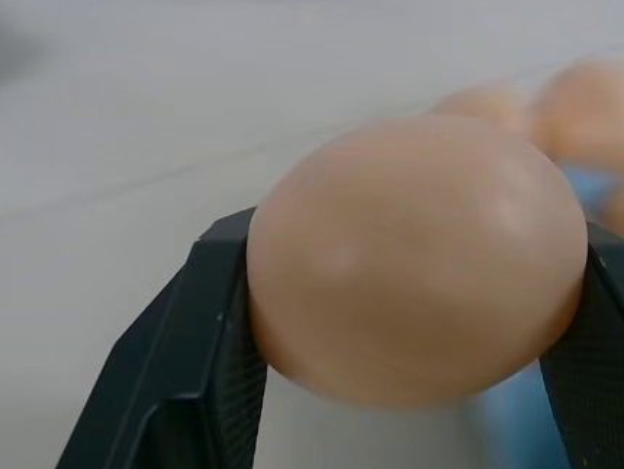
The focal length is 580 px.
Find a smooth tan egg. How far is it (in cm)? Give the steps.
Location: (415, 253)
Edge pixels: (248, 277), (585, 245)
Apparent size = sqrt((585 - 248)**2 + (277 - 245)**2) = 339 px
Actual size ~ 4.3 cm
Distance = focal length * actual size / apparent size = 580 * 4.3 / 339 = 7.4 cm
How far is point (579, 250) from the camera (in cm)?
7.4
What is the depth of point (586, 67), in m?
0.182
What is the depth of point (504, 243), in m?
0.068
